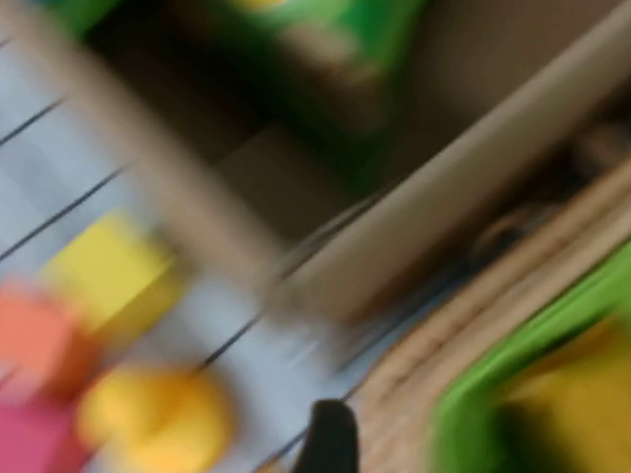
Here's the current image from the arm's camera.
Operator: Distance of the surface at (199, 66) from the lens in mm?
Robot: 358
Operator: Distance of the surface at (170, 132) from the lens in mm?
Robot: 348
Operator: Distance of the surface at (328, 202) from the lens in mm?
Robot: 334
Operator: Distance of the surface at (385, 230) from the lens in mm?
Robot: 200
